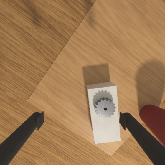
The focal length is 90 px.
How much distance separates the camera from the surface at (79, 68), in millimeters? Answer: 222 mm
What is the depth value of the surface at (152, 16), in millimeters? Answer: 204 mm
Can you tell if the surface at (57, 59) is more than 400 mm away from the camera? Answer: nope
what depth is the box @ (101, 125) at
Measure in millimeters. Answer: 203 mm
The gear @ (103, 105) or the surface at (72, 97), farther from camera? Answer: the surface at (72, 97)
